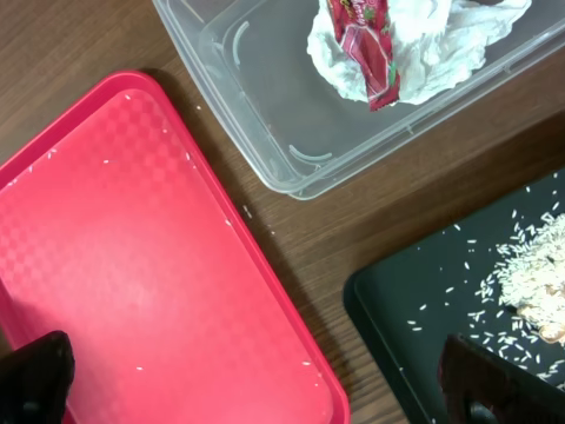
Guess how far the spot at pixel <94, 61> is from the lens. Report lengths in centimetres.
=> 38.5
So how far away from us is the spot at pixel <438, 164> in this picture? Report lengths in centimetres.
=> 33.4
what is distance of the spot at pixel <234, 320> to the camera
Report lengths in centimetres.
=> 36.5
At what distance from the camera does the spot at pixel <520, 279> appear? Report lengths in centimetres.
=> 32.4
Please give distance of the spot at pixel <520, 279> from the spot at pixel <174, 330>. Report lengths in centimetres.
=> 31.4
please estimate depth for the spot at pixel <128, 339>
Report lengths in centimetres.
=> 38.6
how far is it the spot at pixel <305, 231> to the spot at pixel <128, 339>
Report lengths in centimetres.
=> 21.7
